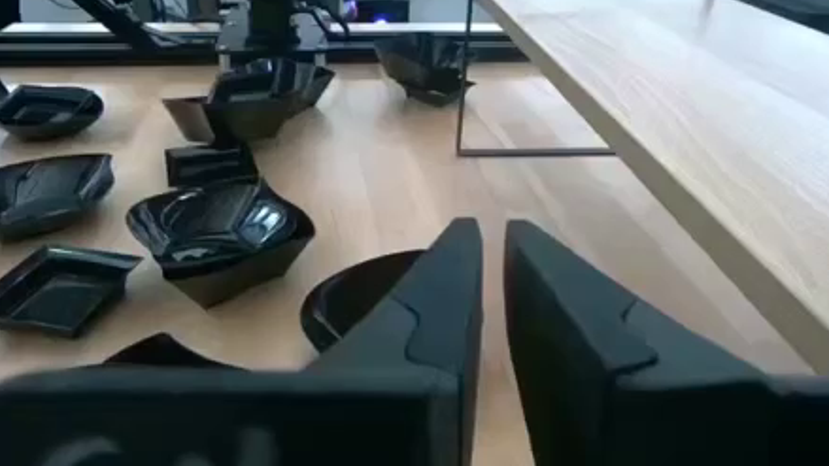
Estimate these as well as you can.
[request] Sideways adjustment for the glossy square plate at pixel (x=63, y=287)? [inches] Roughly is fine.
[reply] left: 8 inches
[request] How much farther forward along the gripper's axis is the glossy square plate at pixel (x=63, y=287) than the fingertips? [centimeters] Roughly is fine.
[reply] 18 centimeters
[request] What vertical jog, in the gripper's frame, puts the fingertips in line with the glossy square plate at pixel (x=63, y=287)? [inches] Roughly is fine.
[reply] down: 5 inches
